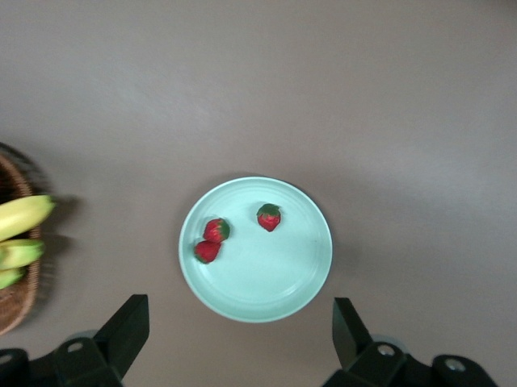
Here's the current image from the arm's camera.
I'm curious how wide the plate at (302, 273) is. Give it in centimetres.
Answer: It's about 19.9 cm across.
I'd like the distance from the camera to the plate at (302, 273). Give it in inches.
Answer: Depth: 16.8 in.
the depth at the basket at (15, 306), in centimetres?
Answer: Roughly 42.6 cm from the viewpoint.
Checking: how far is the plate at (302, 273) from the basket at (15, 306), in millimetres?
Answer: approx 395 mm
